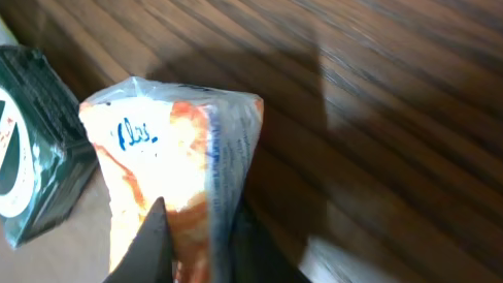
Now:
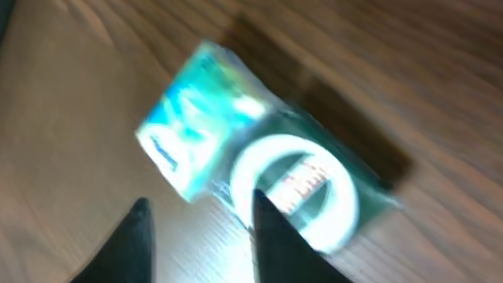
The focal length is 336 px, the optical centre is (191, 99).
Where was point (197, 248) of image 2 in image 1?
hidden
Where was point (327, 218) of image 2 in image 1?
[21, 175]
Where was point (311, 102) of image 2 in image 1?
[50, 46]
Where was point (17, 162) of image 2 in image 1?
out of view
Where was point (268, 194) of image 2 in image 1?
out of view
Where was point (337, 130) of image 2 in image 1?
[70, 76]
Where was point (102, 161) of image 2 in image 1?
out of view
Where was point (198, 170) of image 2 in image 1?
out of view
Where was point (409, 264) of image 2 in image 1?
hidden
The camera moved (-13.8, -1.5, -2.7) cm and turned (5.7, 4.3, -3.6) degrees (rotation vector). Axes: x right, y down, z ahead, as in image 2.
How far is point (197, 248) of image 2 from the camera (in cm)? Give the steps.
In image 1: hidden, so can't triangulate
Estimated depth ≈ 21.4 cm
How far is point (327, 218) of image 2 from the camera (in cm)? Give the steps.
In image 1: (21, 175)
Lens distortion: small
Corrected for the turn = (21, 175) rotated by (-5.7, -4.3, 3.6) degrees = (-23, 203)
Disparity in x = -23 − 327 = -350 px
Pixels from centre = -23 − 191 = -214 px
Depth = (focal length × move right − pixels from centre × move ahead) ÷ disparity = (336 × (-13.8) − (-214) × (-2.7)) ÷ (-350) = (-4636.8 − 577.8) ÷ (-350) = -5214.6 ÷ (-350) = 14.9 cm
